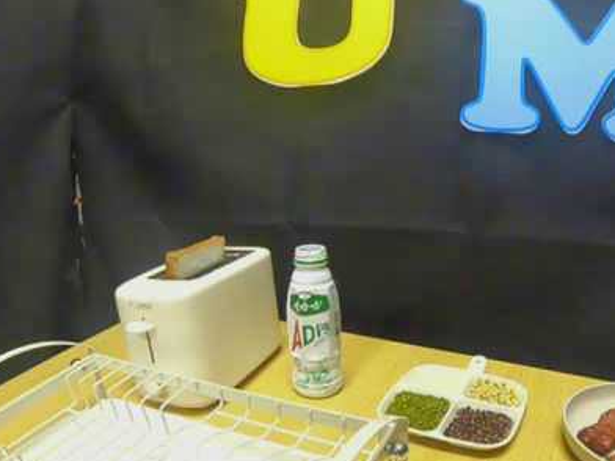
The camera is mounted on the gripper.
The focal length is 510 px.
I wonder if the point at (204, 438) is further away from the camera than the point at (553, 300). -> nope
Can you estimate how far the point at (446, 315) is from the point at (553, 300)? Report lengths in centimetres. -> approx. 17.1 cm
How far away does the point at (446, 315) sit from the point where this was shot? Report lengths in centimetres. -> approx. 77.8 cm
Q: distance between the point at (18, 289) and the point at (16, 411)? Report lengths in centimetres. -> approx. 57.6 cm
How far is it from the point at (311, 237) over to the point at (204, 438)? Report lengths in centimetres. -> approx. 45.5 cm
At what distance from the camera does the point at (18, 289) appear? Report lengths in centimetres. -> approx. 97.8 cm
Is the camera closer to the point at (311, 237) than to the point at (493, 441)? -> nope
